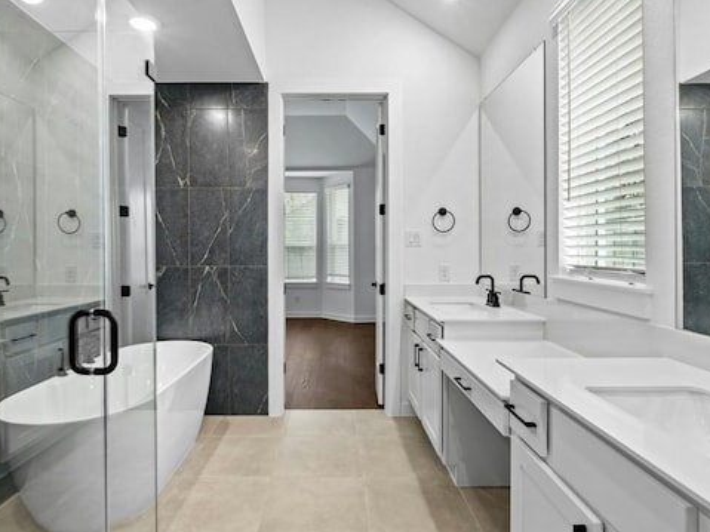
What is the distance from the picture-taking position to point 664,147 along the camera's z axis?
168 centimetres

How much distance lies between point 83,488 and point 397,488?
5.40 feet

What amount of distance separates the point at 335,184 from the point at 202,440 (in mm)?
5435

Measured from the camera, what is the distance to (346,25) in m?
3.58

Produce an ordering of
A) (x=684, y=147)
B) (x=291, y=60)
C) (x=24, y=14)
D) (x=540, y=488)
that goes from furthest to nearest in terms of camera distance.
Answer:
(x=291, y=60) > (x=684, y=147) > (x=540, y=488) > (x=24, y=14)

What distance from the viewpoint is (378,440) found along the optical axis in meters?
3.21

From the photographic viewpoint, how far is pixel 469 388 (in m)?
2.11

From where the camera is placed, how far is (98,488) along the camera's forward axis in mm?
1490

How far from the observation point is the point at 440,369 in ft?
8.70

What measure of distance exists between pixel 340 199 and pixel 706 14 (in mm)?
6670

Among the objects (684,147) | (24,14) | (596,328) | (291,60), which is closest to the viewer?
(24,14)

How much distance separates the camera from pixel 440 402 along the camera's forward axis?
264 centimetres

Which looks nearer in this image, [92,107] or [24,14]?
[24,14]

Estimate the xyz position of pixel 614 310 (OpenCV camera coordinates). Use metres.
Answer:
(1.01, 0.17, 1.96)

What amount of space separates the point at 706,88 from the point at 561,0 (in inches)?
47.0

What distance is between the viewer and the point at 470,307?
329cm

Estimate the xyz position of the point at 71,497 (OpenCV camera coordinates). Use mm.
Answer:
(-785, 640, 1343)

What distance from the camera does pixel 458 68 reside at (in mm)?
3657

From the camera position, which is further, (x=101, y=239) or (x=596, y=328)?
(x=596, y=328)

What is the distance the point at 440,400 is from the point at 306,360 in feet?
9.51

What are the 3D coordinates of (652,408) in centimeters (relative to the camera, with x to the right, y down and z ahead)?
(77, 37, 131)

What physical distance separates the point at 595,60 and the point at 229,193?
2.43 meters

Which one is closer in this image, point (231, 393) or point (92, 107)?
point (92, 107)
